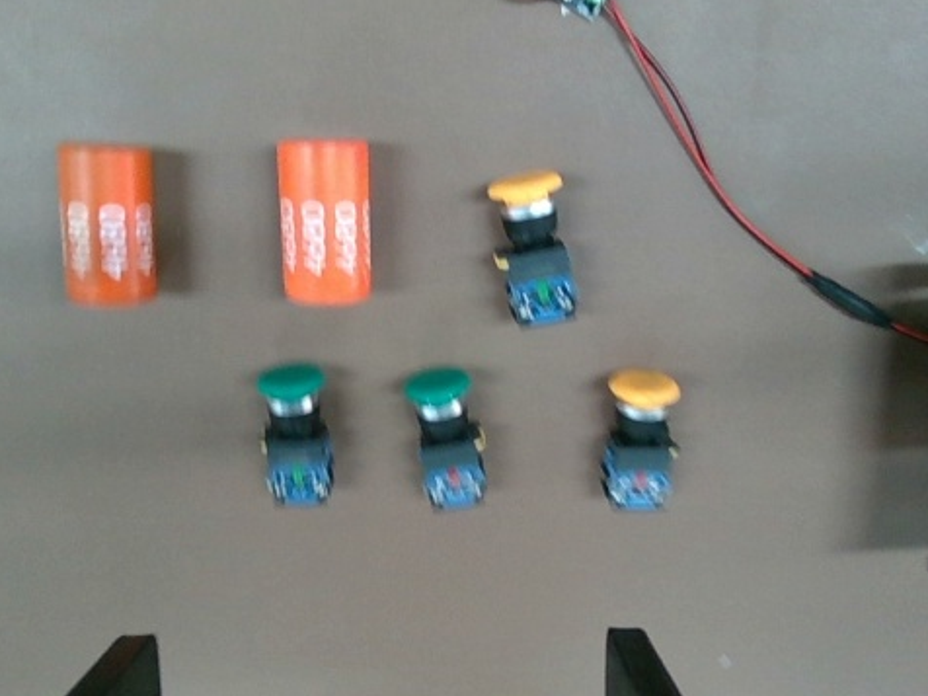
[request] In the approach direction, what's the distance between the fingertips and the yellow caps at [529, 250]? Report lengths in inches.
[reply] About 9.8 inches along the axis.
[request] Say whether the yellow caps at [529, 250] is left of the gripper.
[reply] No
